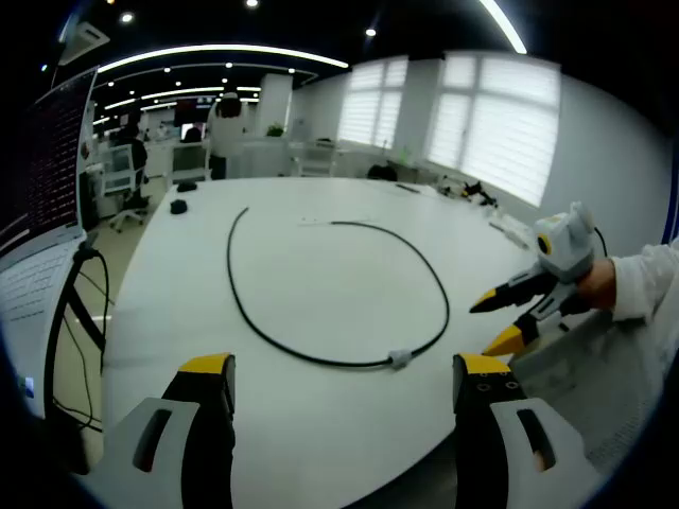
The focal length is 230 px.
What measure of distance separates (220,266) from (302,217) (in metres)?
0.326

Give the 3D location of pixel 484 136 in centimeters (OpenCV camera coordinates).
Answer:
(161.9, -136.4, 191.1)

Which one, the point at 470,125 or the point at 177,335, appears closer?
the point at 177,335

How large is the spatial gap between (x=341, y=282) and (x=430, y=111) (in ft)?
9.980

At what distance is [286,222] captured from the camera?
0.621m

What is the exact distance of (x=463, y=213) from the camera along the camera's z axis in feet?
3.759

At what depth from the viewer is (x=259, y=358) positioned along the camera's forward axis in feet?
0.816

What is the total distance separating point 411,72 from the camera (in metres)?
2.384

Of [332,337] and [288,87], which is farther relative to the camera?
[288,87]

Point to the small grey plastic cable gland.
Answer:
(400,358)

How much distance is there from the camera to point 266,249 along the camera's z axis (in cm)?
47.5

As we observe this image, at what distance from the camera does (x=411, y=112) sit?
264.5 centimetres

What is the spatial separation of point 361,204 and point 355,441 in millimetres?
828

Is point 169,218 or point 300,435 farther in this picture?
point 169,218

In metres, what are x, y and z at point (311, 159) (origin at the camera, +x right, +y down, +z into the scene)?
(-0.451, -1.407, 3.047)

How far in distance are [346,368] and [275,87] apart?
18.775 ft

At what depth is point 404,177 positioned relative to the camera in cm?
249.0

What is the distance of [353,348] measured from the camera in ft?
0.958
